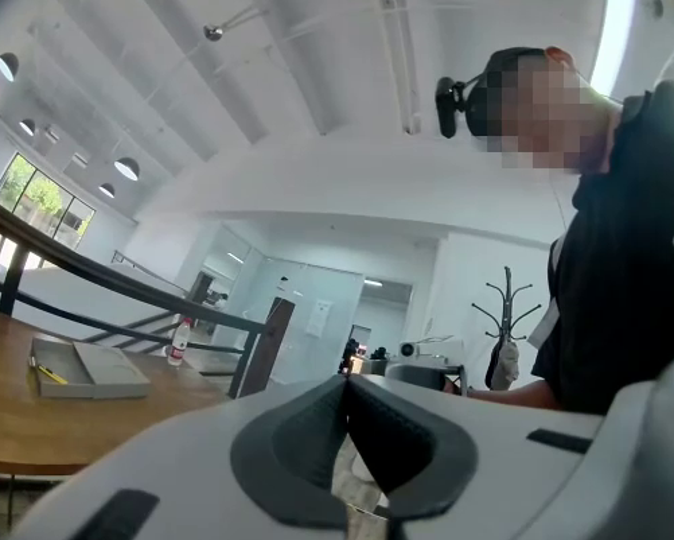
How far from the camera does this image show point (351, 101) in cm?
216.1

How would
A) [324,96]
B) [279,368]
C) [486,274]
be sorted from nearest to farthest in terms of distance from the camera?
[486,274] → [324,96] → [279,368]

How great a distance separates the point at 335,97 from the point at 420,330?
3.563 metres

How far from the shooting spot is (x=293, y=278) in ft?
13.961

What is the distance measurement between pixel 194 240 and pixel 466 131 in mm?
4319

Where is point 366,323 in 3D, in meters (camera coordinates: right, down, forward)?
(0.634, 1.160, 4.225)

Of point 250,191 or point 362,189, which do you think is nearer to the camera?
point 362,189

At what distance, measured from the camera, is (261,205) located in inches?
93.53

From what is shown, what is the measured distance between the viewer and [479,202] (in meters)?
1.477

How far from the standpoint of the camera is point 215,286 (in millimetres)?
4205

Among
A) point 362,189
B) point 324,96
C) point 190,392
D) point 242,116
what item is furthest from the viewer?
point 242,116

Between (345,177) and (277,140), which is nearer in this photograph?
(345,177)

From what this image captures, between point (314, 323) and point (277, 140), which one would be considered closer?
point (277, 140)

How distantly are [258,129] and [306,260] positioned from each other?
2.654 meters

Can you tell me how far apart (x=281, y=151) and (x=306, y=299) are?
264.5 centimetres

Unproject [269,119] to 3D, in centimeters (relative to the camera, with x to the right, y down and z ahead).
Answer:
(-109.4, -243.3, 279.9)

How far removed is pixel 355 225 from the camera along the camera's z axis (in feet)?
6.576

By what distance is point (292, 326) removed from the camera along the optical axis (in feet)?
12.527

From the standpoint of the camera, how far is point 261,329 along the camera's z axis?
5.105ft

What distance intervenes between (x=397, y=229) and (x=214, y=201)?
282.8cm

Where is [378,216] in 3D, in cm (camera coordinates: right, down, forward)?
(36.4, -47.8, 173.6)

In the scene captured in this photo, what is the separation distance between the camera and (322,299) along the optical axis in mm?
3849

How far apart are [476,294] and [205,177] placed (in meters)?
4.698
